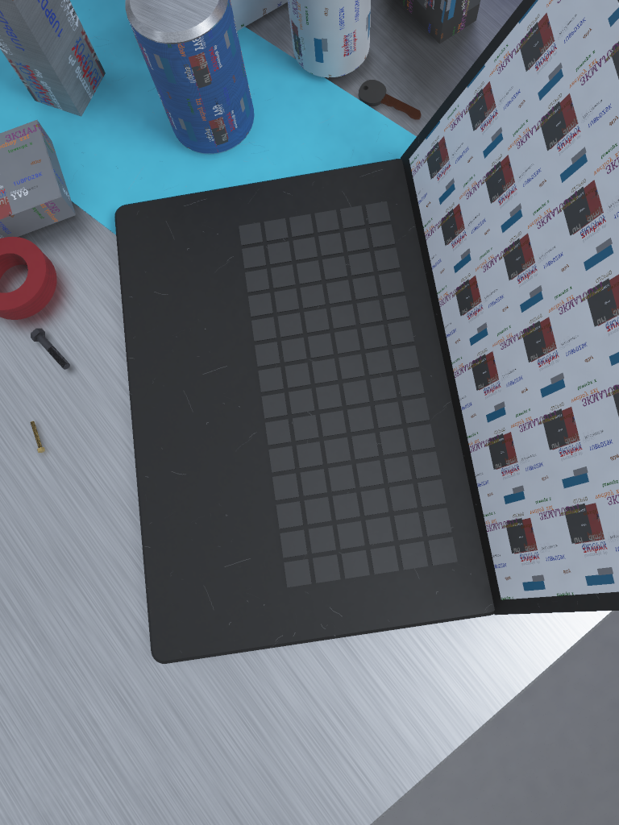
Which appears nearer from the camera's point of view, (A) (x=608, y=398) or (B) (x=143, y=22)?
(A) (x=608, y=398)

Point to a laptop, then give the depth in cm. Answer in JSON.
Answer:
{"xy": [390, 368], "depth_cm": 47.4}

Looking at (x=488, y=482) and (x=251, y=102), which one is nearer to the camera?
(x=488, y=482)

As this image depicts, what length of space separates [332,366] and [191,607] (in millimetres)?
187

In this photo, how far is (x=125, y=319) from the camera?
49.7 cm

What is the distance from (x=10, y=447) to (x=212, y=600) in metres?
0.188

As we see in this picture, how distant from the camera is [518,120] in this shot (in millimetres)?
393

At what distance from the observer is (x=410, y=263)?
1.617 ft

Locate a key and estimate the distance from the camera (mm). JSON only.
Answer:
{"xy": [380, 97], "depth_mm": 540}

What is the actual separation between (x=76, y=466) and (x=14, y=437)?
0.171ft

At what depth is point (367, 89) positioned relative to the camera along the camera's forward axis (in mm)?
542

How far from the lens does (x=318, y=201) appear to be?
51.0 cm

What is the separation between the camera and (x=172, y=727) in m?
0.441

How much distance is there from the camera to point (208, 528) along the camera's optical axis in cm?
45.6

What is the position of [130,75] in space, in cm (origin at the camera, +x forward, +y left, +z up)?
(56.2, 14.7, 27.7)

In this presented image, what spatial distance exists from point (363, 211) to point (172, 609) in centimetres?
31.1

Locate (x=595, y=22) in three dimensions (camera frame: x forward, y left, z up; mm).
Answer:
(340, -142, 193)

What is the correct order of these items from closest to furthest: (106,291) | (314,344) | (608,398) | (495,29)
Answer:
(608,398), (314,344), (106,291), (495,29)

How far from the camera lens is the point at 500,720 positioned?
0.949 metres
